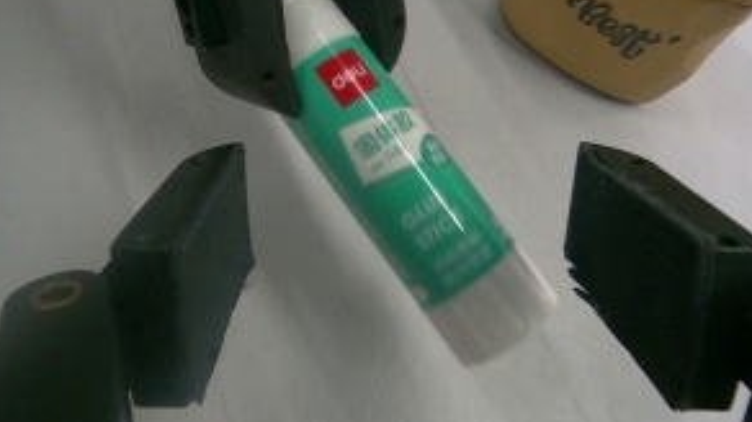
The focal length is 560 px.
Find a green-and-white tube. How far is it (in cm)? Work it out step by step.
Pixel: (480, 289)
Opposite edges: (287, 28), (517, 341)
Size in the image = sqrt((517 - 287)^2 + (341 - 28)^2) = 388 px
Real size ≈ 7.8 cm
Depth = focal length * real size / size in the image = 560 * 7.8 / 388 = 11.3 cm
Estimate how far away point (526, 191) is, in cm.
19.2
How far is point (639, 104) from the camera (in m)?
0.226
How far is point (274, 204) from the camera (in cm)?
16.7
